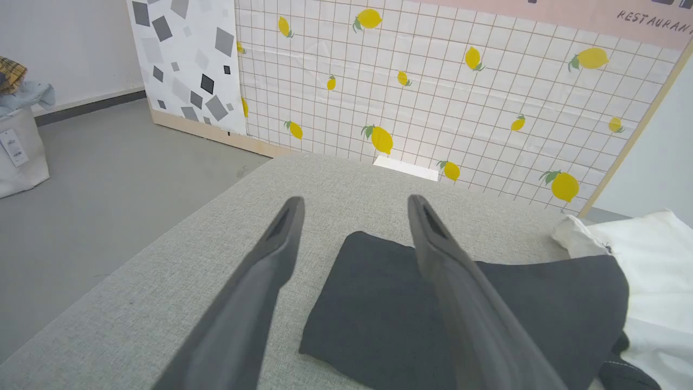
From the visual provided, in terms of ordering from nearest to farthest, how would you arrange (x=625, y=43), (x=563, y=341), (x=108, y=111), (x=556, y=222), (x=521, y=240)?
(x=563, y=341)
(x=521, y=240)
(x=556, y=222)
(x=625, y=43)
(x=108, y=111)

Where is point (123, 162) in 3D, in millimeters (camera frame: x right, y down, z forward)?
(-886, -91, 1050)

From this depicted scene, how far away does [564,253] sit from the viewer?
0.292m

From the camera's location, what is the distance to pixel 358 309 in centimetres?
21.6

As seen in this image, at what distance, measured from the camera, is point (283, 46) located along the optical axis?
2.936 feet

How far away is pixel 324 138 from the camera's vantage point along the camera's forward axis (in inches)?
40.07

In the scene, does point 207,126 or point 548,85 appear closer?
point 548,85

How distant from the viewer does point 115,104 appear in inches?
59.66

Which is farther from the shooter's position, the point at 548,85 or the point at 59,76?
the point at 59,76

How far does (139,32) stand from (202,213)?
46.88 inches

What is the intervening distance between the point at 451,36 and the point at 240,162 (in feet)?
2.931

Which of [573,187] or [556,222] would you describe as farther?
[573,187]

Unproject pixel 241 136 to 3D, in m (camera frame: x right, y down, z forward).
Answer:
(-0.441, -0.213, 1.153)

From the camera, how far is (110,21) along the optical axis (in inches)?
50.77

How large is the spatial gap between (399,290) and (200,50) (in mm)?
1146

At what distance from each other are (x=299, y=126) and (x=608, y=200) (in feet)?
3.874

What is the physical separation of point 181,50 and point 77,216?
2.288 feet

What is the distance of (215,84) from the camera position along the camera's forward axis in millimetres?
1059

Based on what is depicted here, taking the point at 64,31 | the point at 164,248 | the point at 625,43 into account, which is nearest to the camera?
the point at 164,248

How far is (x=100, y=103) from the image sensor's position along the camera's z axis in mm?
1403

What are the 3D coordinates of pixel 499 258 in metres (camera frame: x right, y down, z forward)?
(0.164, 0.076, 0.275)

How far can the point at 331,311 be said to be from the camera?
21.4cm

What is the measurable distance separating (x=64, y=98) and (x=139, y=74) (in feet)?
1.280
